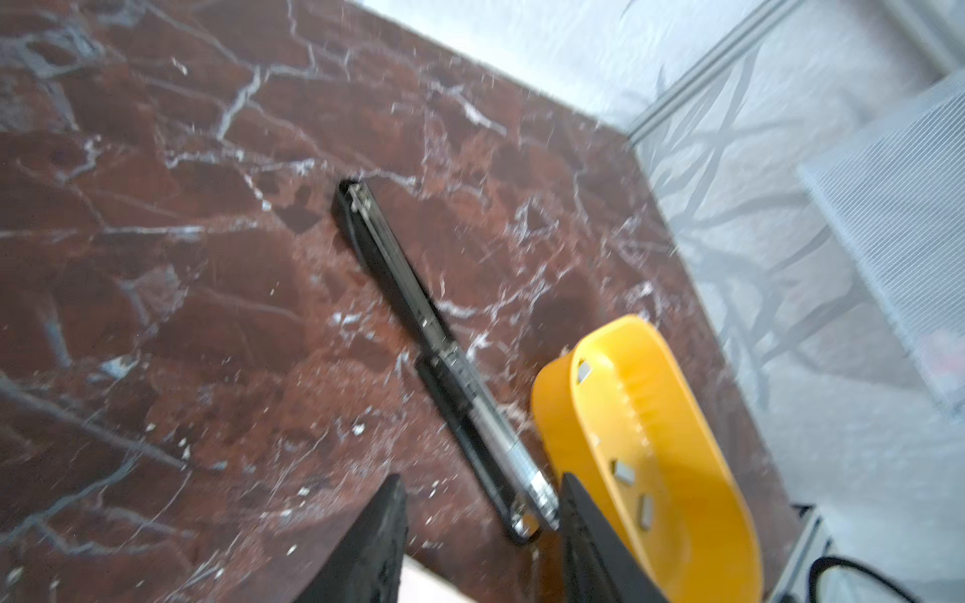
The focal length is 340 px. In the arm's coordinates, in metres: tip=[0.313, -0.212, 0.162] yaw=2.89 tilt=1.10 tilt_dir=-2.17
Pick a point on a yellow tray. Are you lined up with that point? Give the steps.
Yellow tray: pixel (554, 408)
Going straight down, the gripper lands at: (336, 505)
Offset right in the image: about 0.147 m
Offset up in the image: about 0.064 m
Image right, in the arm's axes = (cos(yaw), sin(yaw)) = (cos(2.89), sin(2.89)) = (-0.969, 0.249)
Image up, in the arm's axes = (-sin(yaw), cos(yaw)) = (-0.249, -0.969)
Move = offset right * image right + offset up * image up = 0.147 * (-0.969, 0.249) + 0.064 * (-0.249, -0.969) = (-0.158, -0.025) m
Target = tip + move = (0.313, -0.212) + (-0.158, -0.025) = (0.155, -0.237) m
Length of the move = sqrt((-0.158)^2 + (-0.025)^2) = 0.160 m
Lined up (within 0.02 m)? 0.160 >= 0.02, so no
